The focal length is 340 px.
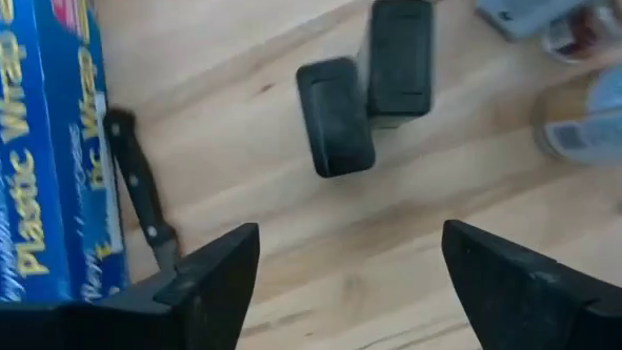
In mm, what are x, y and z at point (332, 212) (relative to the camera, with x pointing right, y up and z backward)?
(16, -28, -252)

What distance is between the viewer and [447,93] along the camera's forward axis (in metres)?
0.243

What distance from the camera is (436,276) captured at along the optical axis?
9.85 inches

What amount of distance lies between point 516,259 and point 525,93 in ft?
0.695

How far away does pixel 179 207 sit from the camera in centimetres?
25.9

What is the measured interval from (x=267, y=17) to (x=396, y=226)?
179 millimetres

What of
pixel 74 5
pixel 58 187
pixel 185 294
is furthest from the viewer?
pixel 74 5

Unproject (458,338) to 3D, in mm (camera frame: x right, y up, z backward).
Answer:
(111, -123, -252)

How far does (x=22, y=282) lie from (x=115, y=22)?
18.7 cm

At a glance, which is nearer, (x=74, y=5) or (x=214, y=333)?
(x=214, y=333)

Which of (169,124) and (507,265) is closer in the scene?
(507,265)

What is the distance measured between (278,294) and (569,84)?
0.818 ft

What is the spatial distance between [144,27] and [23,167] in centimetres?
12.6

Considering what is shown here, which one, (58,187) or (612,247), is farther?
(612,247)

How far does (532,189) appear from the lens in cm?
24.3

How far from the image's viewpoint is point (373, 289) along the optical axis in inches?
9.99

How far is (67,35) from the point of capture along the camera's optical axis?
222mm

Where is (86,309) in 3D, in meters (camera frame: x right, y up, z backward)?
(-0.026, -0.016, -0.040)

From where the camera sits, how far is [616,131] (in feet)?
0.551

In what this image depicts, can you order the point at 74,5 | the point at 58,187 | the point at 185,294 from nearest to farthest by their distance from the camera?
1. the point at 185,294
2. the point at 58,187
3. the point at 74,5

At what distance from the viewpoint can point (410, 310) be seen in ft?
0.829

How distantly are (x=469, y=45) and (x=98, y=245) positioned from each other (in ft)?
0.967

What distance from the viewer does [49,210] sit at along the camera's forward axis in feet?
0.674
